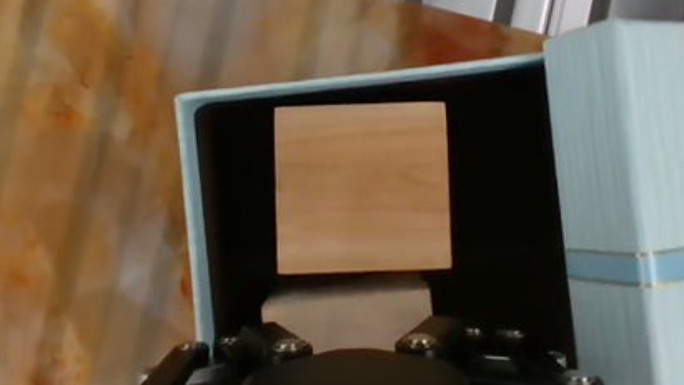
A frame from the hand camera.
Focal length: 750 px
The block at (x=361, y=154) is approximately 6 centimeters in width.
